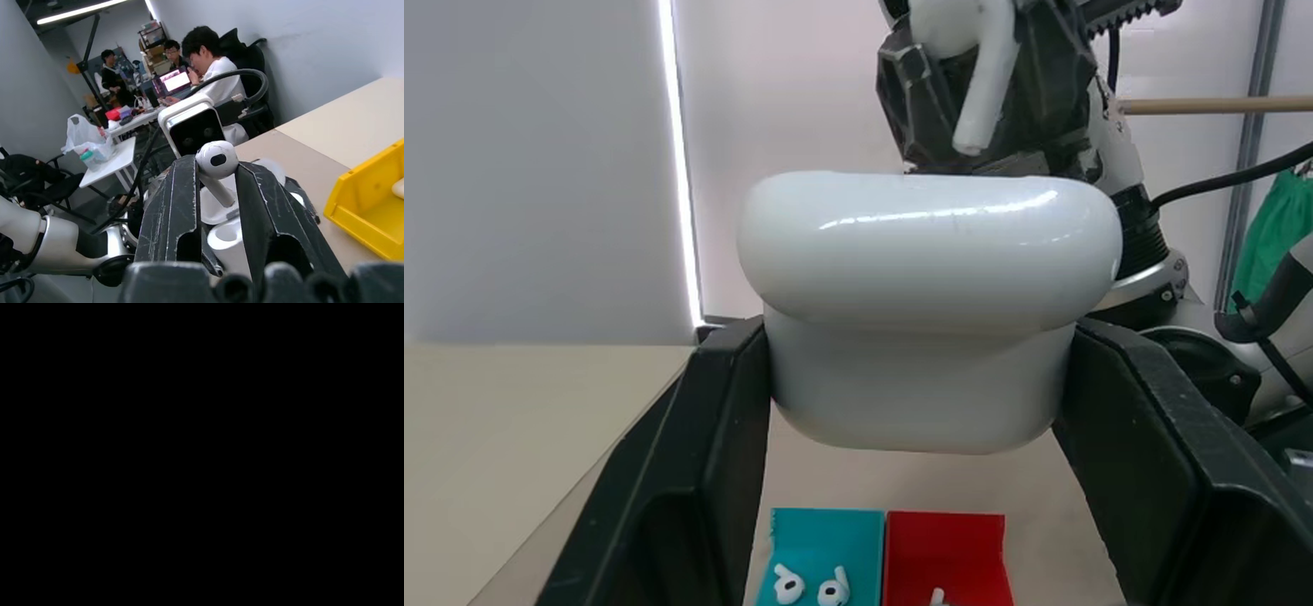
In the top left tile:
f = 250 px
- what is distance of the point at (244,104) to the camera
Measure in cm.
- Around 21.9 centimetres.
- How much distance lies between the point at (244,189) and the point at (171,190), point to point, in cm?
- Around 2.9 centimetres.
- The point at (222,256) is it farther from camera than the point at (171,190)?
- Yep.
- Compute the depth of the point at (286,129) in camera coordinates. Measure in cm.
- Around 72.0 centimetres.
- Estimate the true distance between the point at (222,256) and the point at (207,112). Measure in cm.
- Around 10.9 centimetres.
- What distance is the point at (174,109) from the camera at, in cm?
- Around 20.2 centimetres.
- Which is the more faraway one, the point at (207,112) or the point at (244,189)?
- The point at (207,112).
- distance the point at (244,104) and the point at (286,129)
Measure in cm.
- Around 54.5 centimetres.
